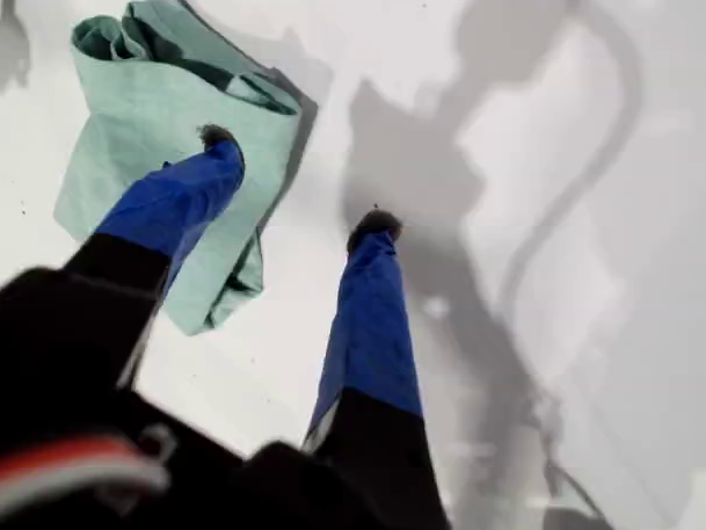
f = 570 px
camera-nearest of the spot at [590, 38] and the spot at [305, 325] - the spot at [590, 38]
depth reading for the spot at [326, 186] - 343 mm
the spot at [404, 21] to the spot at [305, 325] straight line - 189 mm
